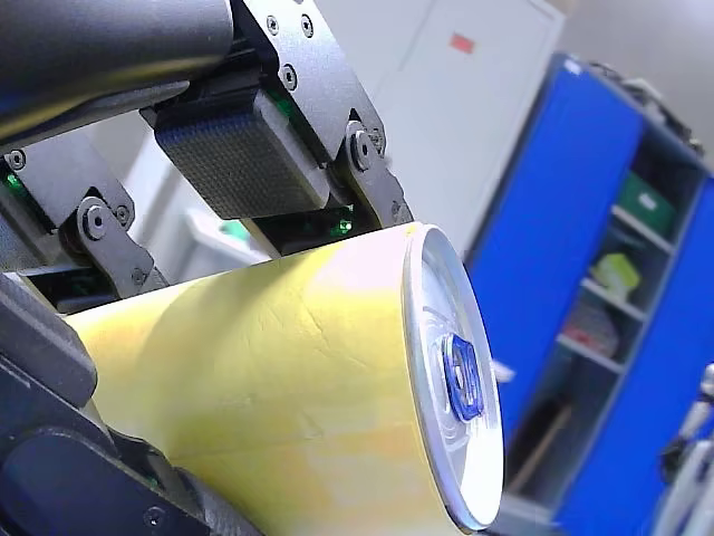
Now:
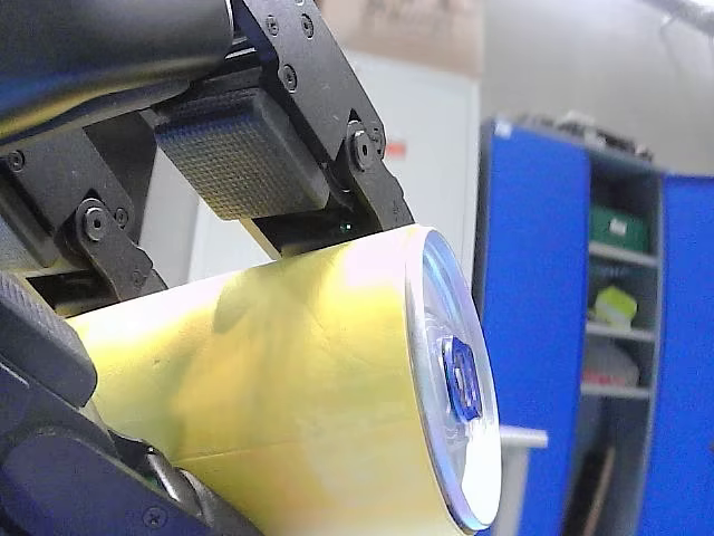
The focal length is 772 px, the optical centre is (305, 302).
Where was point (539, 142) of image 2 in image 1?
[602, 94]
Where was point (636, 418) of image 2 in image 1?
[601, 385]
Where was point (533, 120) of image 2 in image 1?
[603, 71]
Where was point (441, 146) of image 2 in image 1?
[508, 61]
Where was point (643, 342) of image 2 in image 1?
[632, 319]
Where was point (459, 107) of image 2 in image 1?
[537, 33]
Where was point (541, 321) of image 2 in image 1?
[544, 257]
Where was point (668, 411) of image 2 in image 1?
[632, 394]
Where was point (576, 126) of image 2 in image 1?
[642, 93]
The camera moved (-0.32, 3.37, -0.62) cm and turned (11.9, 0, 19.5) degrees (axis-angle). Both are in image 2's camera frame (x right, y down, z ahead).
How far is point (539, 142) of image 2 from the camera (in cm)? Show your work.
In image 1: (602, 94)
Lens distortion: too large to triangulate
Depth by eye: about 267.9 cm
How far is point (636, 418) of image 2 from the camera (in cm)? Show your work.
In image 1: (601, 385)
Lens distortion: too large to triangulate
Depth by eye: about 287.1 cm
